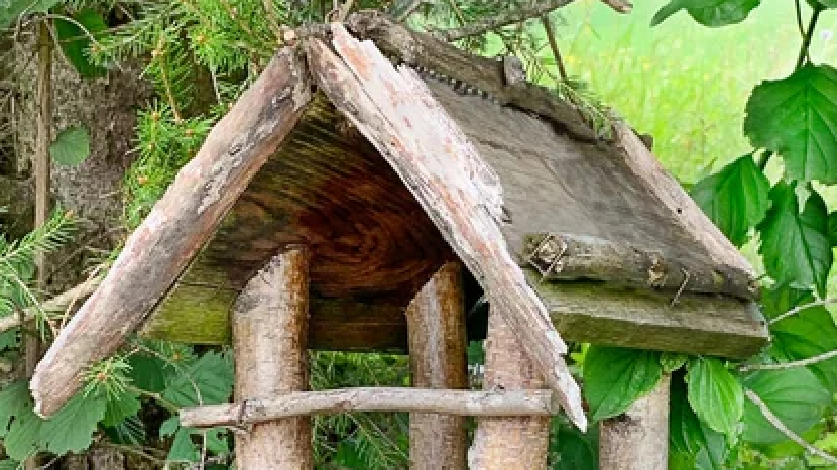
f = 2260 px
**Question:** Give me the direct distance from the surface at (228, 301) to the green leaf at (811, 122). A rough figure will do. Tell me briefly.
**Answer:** Close to 0.4 m.

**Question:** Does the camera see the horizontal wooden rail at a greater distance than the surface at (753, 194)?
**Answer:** no

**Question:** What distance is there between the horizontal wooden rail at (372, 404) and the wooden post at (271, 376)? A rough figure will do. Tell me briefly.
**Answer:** Approximately 0.1 m.

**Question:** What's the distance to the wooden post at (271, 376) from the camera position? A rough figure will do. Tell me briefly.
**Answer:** It's about 1.2 m away.

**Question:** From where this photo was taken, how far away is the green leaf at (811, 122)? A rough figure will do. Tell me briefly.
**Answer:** About 1.4 m.

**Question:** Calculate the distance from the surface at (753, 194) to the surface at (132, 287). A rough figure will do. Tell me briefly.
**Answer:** Roughly 0.5 m in a straight line.

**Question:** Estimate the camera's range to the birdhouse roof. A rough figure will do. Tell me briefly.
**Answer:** It's about 1.2 m away.

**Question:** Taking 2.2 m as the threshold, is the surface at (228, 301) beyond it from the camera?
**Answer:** no

